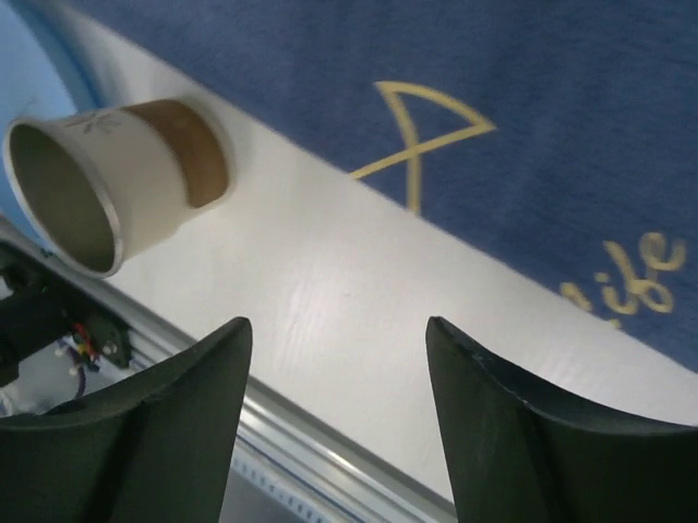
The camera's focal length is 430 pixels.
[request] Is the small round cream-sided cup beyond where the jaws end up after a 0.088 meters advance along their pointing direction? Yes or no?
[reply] no
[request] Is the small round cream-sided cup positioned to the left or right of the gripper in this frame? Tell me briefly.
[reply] Left, as far as I can tell.
